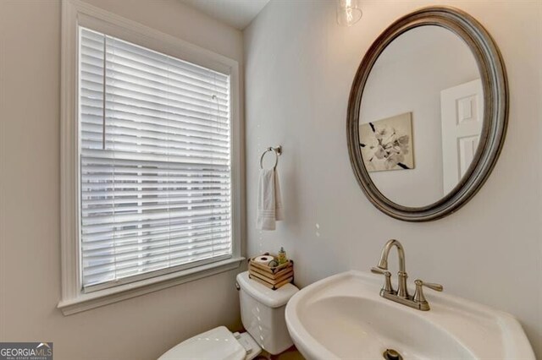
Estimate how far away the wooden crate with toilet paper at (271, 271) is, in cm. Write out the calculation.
Endpoints: (247, 271), (293, 271)
True span ≈ 26.2 cm
Span in the image = 293 - 247 = 46 px
Focal length ≈ 230 px
Depth = focal length × true span / span in the image = 230 × 26.2 / 46 = 131.0 cm
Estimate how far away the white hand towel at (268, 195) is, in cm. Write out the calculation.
Endpoints: (270, 169), (269, 230)
True span ≈ 36.4 cm
Span in the image = √((270 - 269)² + (230 - 169)²) = 61 px
Depth = focal length × true span / span in the image = 230 × 36.4 / 61 = 137.2 cm
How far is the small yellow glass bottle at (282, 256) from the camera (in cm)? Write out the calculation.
Endpoints: (280, 247), (284, 263)
True span ≈ 9.8 cm
Span in the image = √((284 - 280)² + (263 - 247)²) = 16 px
Depth = focal length × true span / span in the image = 230 × 9.8 / 16 = 140.9 cm
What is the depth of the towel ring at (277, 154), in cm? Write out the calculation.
Endpoints: (276, 146), (276, 167)
True span ≈ 13.5 cm
Span in the image = 167 - 146 = 21 px
Depth = focal length × true span / span in the image = 230 × 13.5 / 21 = 147.9 cm
